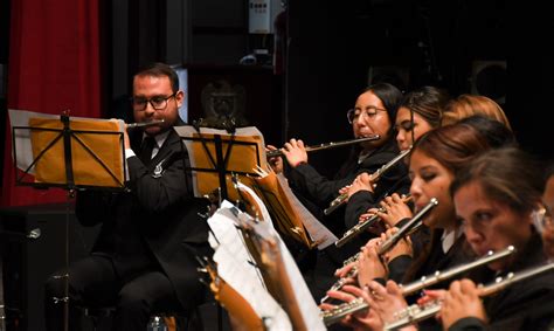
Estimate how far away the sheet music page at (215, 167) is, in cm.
764.6
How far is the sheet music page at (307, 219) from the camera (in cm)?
735.6
